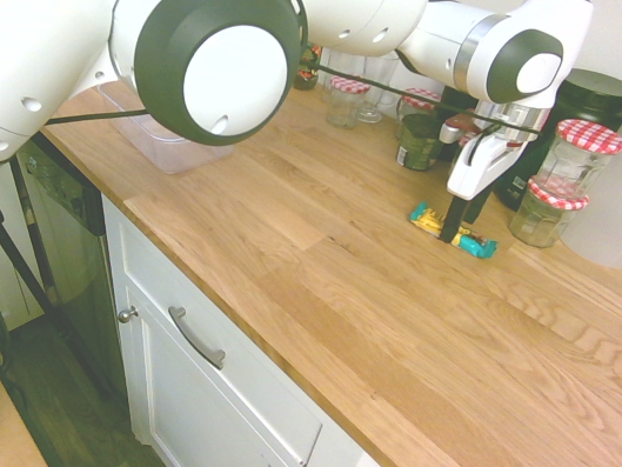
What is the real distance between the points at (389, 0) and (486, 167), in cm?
32.0
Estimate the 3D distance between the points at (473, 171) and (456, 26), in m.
0.18
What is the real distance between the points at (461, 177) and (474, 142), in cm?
4.6
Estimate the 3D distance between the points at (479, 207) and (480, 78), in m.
0.28
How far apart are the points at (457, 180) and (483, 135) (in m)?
0.07
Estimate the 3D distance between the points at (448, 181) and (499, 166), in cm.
9.2
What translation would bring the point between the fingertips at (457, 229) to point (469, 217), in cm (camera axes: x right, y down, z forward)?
2.9, -2.0, 2.2
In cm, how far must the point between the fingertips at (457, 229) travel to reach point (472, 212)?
4.4
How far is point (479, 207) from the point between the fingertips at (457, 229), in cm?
5.1
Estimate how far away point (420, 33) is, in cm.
55.8
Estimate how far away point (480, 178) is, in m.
0.58
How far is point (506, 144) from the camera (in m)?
0.60
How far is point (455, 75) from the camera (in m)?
0.54
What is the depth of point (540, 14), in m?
0.50
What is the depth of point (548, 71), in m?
0.51
